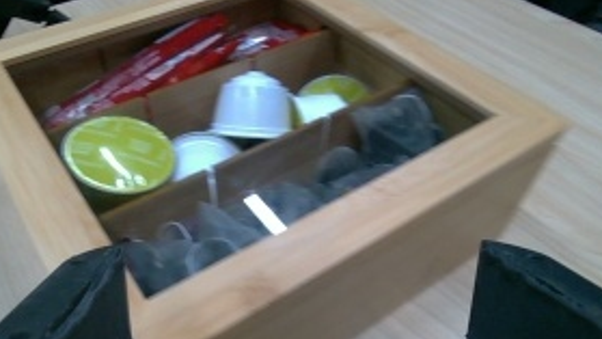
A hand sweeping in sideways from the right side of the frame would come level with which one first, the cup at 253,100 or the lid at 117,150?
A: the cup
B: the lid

A

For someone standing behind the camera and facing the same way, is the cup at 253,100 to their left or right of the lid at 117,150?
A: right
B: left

A

